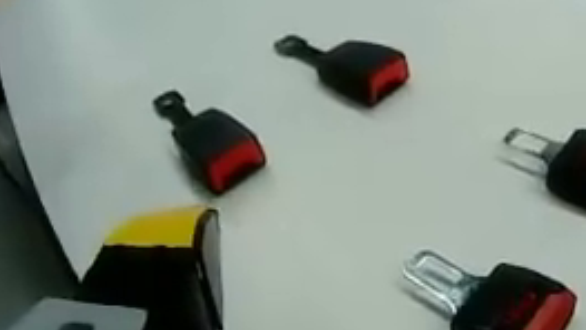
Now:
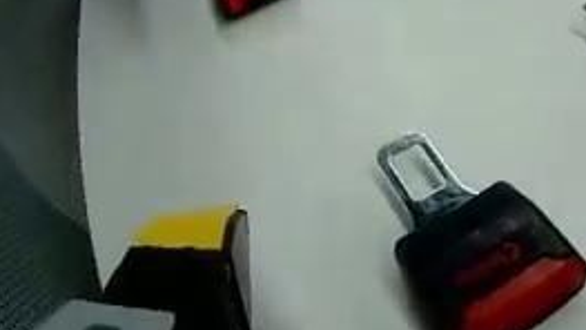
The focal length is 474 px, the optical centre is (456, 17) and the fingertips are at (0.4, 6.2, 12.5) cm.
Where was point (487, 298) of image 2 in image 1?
out of view
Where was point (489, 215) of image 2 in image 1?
[507, 280]
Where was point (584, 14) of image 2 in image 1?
[503, 146]
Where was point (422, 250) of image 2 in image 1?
[471, 313]
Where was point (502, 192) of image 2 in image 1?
[506, 268]
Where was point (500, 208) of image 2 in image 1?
[511, 275]
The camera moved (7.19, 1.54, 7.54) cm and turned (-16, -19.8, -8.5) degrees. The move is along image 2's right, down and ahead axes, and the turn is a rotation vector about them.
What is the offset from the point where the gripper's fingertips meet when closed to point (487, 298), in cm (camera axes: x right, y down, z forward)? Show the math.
Same point in image 1: out of view, so can't triangulate
Depth by eye ~ 12.0 cm
Right of the camera ~ 0.9 cm
Down from the camera ~ 8.1 cm
Offset = (right, down, depth) - fingertips = (0.9, 8.1, 12.0) - (0.4, 6.2, 12.5) = (0.5, 1.9, -0.5) cm
Between the fingers? no
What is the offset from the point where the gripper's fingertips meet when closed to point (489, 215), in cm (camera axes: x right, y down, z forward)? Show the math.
Same point in image 1: (507, 280)
Lens distortion: large, but it mostly cancels out here
With the camera's turn undone = (507, 280) rotated by (16, 19.8, 8.5) degrees = (640, 157)
Disparity in x = 640 - 489 = 151 px
Pixels from centre = 640 - 456 = 184 px
Depth = (focal length * move right - pixels from centre * move ahead) / disparity = (474 * 7.19 - 184 * 7.54) / 151 = (3408.06 - 1387.36) / 151 = 2020.7 / 151 = 13.4 cm
Right of the camera ~ 1.0 cm
Down from the camera ~ 6.0 cm
Offset = (right, down, depth) - fingertips = (1.0, 6.0, 13.4) - (0.4, 6.2, 12.5) = (0.6, -0.2, 0.9) cm
Between the fingers? maybe
